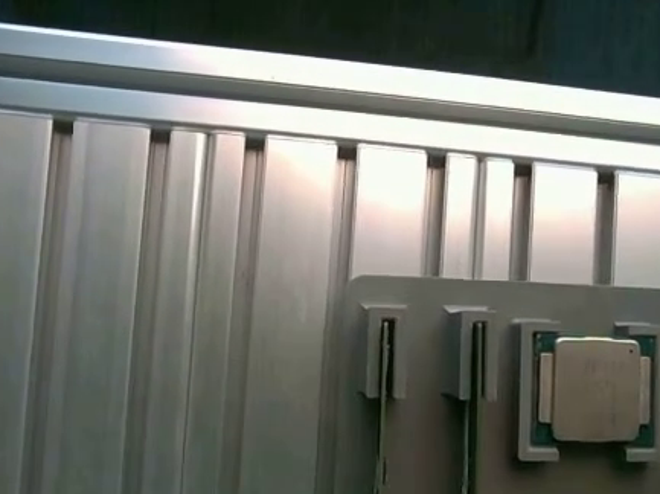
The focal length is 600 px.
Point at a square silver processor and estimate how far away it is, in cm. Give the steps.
Pixel: (598, 369)
Opposite edges: (596, 339), (596, 441)
Size in the image = 441 - 339 = 102 px
Physical size ≈ 4.2 cm
Distance = focal length · physical size / size in the image = 600 · 4.2 / 102 = 24.7 cm
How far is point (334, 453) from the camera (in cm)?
25.6
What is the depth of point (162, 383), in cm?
24.9
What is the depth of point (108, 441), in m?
0.24
